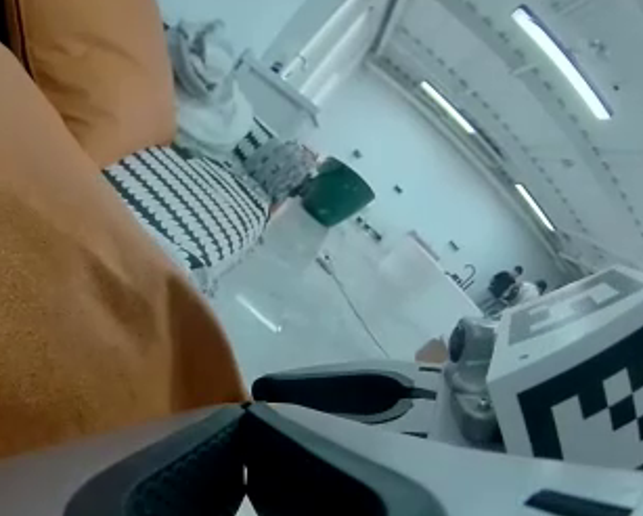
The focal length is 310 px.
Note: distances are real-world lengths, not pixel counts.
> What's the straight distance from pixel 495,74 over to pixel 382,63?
Approx. 2.02 m.
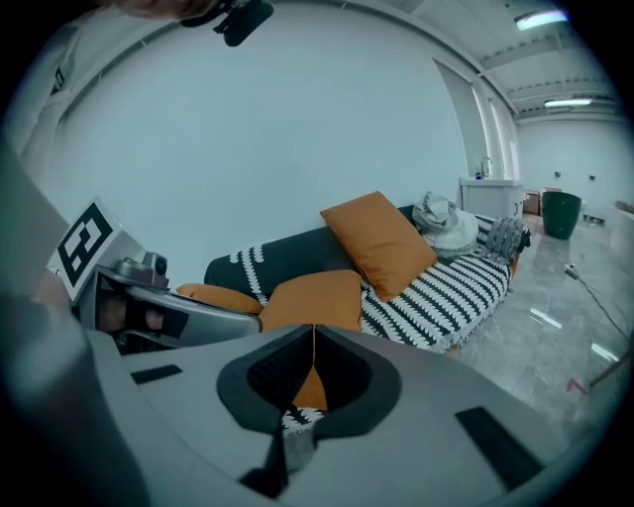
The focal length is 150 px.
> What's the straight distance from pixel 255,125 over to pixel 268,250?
Approx. 0.68 m.
